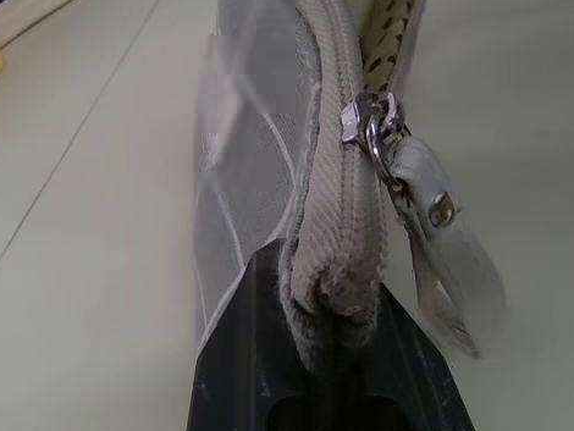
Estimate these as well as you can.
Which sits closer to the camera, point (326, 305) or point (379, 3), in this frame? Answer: point (326, 305)
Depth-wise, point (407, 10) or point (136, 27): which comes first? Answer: point (407, 10)
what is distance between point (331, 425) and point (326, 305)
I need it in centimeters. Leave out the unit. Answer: 1.8
